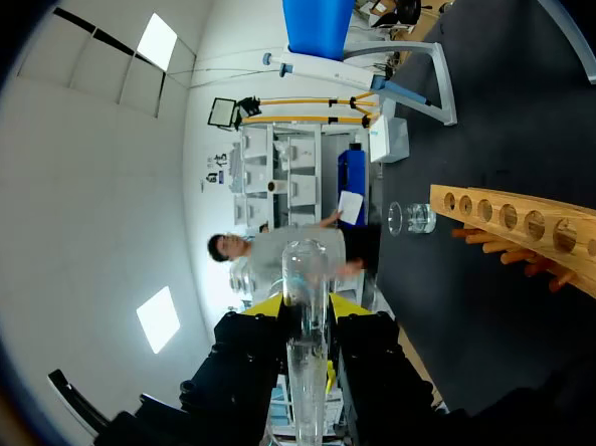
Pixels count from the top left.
Query: Which one is less deep in the scene, point <306, 44> or point <209, 325>?
Result: point <306, 44>
Query: Which one is less deep in the scene, point <151, 77> or point <415, 300>?
Result: point <415, 300>
Query: Which one is less deep in the scene, point <388, 241> or point <190, 175>?
Result: point <388, 241>
Query: Compute the depth of point <214, 95> in camera coordinates. Use m.
Result: Estimated at 2.17 m.
